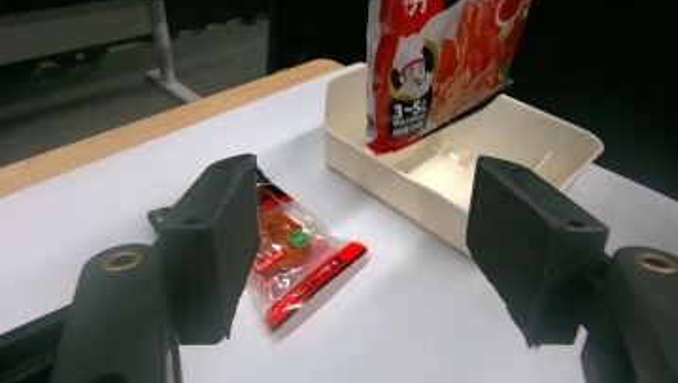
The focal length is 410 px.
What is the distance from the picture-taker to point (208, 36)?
2386 mm

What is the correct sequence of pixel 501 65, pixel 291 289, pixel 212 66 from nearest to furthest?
pixel 291 289
pixel 501 65
pixel 212 66

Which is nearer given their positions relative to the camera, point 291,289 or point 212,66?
point 291,289

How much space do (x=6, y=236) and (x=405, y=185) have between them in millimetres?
333

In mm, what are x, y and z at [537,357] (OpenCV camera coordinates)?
(146, 122, 295)

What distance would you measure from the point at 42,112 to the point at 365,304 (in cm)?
183.3

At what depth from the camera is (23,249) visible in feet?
1.04

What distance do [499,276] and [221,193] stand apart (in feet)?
0.21

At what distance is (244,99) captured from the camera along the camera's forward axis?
1.864 feet

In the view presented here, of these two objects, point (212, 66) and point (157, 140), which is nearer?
point (157, 140)

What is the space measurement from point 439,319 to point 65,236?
0.31 meters

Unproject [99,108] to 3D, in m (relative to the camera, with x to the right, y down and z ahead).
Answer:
(-1.000, -0.346, 1.703)

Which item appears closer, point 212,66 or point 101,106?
point 101,106

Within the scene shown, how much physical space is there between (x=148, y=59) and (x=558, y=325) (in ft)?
7.79

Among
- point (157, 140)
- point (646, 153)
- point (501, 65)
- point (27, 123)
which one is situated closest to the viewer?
point (501, 65)

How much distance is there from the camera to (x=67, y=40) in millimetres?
1529

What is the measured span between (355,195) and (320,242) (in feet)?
0.28

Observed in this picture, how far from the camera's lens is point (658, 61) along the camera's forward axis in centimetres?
73.4

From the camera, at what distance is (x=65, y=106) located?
168.3cm

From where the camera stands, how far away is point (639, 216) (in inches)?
17.18

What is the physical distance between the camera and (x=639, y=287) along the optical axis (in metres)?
0.06

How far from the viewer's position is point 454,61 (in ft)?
0.95

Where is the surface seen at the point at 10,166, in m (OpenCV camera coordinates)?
(-0.328, -0.024, 0.405)
